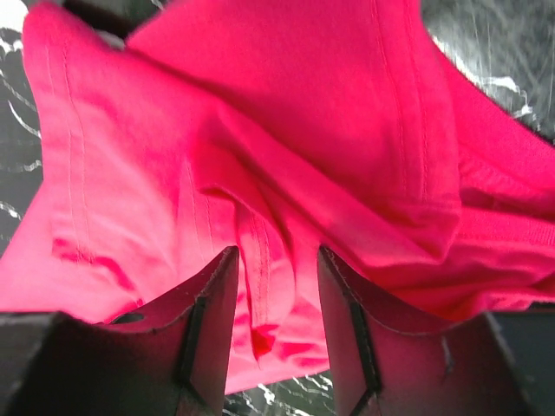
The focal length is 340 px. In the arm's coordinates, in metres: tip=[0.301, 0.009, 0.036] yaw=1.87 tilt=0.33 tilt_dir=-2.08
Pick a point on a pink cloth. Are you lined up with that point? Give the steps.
Pink cloth: pixel (260, 156)
Where the gripper would land: (280, 244)
Offset right in the image ≈ -0.008 m
Offset up in the image ≈ 0.042 m
Image right, in the arm's axes = (cos(yaw), sin(yaw)) = (cos(1.87), sin(1.87)) = (-0.295, 0.956)
Image up, in the arm's axes = (-sin(yaw), cos(yaw)) = (-0.956, -0.295)
Move = offset right * image right + offset up * image up = -0.008 * (-0.295, 0.956) + 0.042 * (-0.956, -0.295) = (-0.038, -0.020) m
New position = tip + move = (0.301, 0.009) + (-0.038, -0.020) = (0.263, -0.011) m
Distance to move = sqrt((-0.038)^2 + (-0.020)^2) = 0.043 m
Lined up (within 0.02 m)? 0.043 >= 0.02, so no
